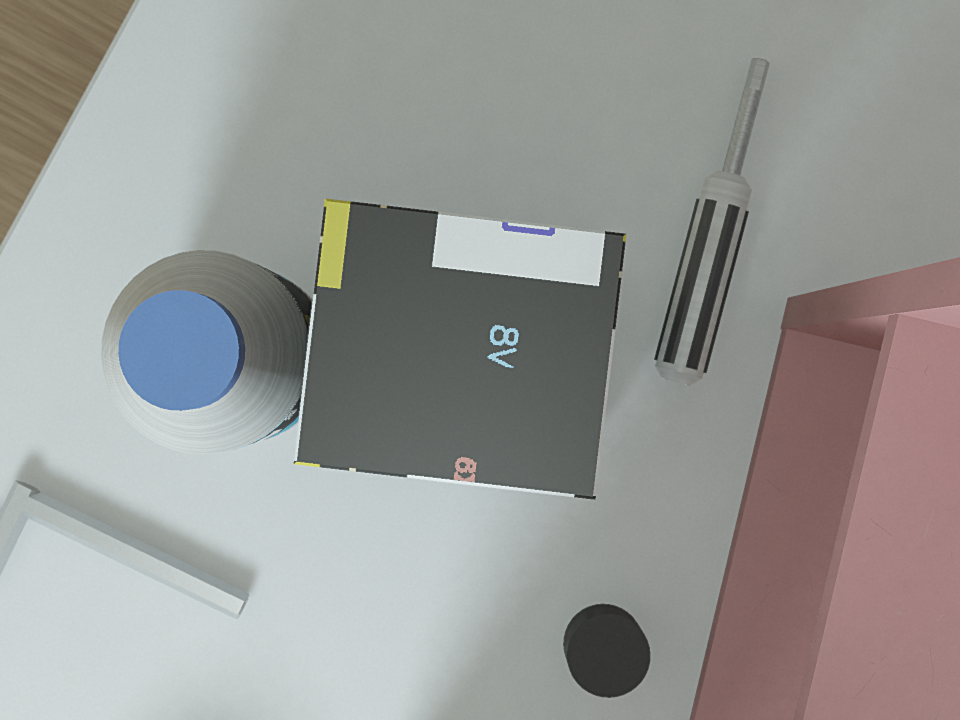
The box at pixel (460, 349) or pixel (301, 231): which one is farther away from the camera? pixel (301, 231)
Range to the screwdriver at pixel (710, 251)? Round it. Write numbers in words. fifty-eight centimetres
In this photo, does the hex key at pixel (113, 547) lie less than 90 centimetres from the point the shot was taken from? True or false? true
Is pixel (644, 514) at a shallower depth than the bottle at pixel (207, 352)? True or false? false
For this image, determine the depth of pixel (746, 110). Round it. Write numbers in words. fifty-eight centimetres
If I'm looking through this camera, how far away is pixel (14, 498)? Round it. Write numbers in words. fifty-nine centimetres
